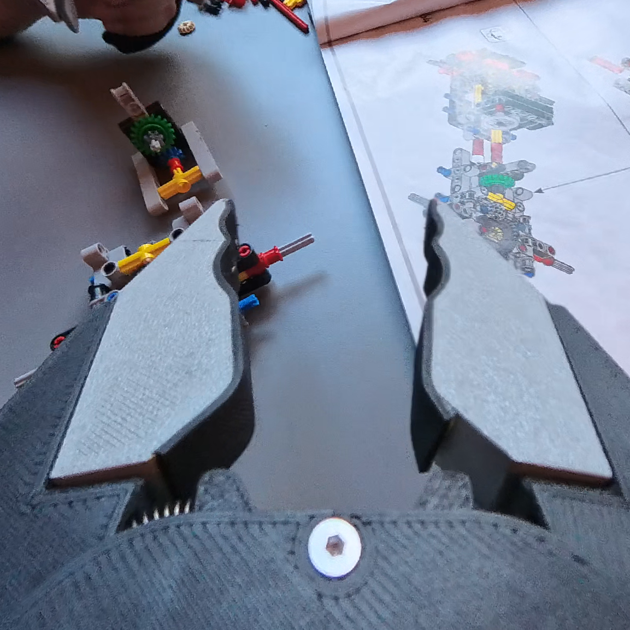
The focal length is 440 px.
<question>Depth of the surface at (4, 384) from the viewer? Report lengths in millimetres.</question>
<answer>209 mm</answer>
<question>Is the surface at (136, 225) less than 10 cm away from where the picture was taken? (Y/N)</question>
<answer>N</answer>
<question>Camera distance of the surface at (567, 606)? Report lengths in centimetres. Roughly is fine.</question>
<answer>5 cm</answer>
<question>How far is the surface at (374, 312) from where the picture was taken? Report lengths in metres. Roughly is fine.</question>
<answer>0.18 m</answer>
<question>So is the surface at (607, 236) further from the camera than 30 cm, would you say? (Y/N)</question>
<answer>N</answer>
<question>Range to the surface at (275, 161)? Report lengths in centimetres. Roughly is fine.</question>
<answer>23 cm</answer>
